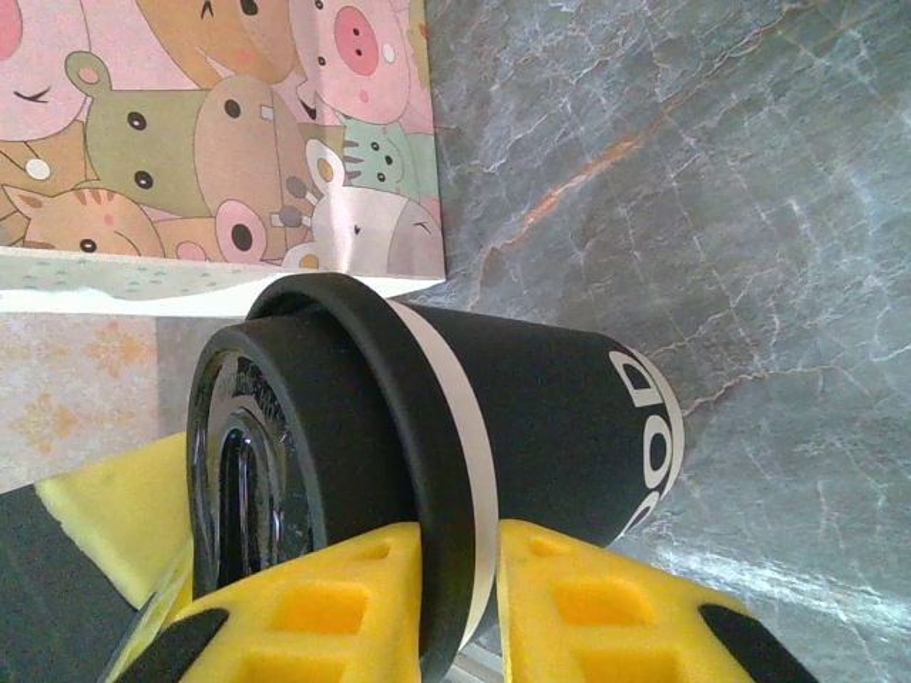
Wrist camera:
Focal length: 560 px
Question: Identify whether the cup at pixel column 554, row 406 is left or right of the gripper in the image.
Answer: Right, that's it.

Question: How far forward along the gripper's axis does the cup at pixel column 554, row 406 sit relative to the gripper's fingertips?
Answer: Roughly 28 millimeters.

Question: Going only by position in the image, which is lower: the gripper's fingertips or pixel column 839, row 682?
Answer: Pixel column 839, row 682 is lower in the image.

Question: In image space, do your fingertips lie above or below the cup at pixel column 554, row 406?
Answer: The fingertips appear below the cup at pixel column 554, row 406 in the picture.

